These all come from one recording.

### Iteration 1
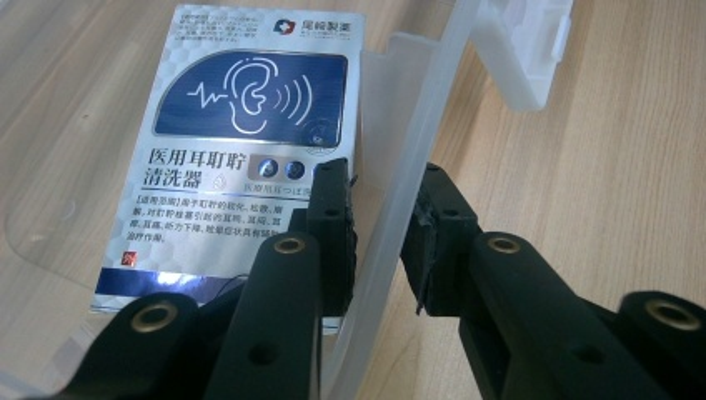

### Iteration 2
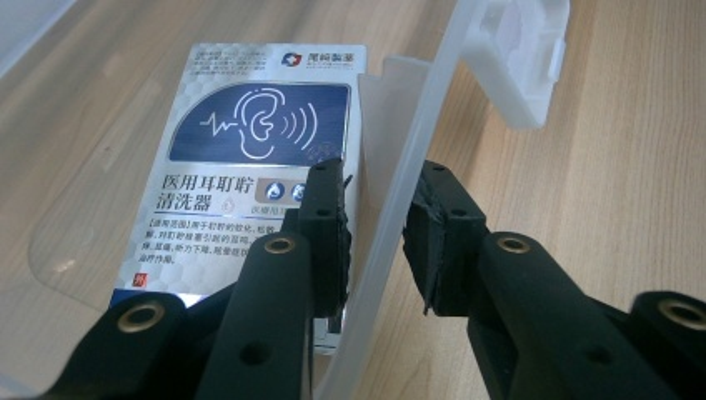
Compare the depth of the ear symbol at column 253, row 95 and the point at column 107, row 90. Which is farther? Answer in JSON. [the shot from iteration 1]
{"estimate": "point at column 107, row 90"}
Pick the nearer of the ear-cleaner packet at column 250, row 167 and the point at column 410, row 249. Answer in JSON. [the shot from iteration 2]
{"estimate": "point at column 410, row 249"}
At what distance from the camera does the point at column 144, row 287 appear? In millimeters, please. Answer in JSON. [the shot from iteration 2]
{"estimate_mm": 132}
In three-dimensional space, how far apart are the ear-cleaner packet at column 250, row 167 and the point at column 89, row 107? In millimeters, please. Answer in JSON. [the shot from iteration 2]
{"estimate_mm": 140}
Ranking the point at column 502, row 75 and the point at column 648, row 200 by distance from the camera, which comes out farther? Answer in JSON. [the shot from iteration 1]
{"estimate": "point at column 648, row 200"}
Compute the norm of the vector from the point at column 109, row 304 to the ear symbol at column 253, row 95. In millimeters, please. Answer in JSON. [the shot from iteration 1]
{"estimate_mm": 94}
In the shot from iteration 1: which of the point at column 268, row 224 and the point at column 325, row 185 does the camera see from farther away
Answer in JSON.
{"estimate": "point at column 268, row 224"}
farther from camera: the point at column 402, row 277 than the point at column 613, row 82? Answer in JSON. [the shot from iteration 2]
{"estimate": false}
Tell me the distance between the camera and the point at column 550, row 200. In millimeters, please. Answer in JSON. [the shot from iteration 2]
{"estimate_mm": 174}
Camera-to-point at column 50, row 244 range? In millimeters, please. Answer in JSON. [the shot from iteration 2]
{"estimate_mm": 182}
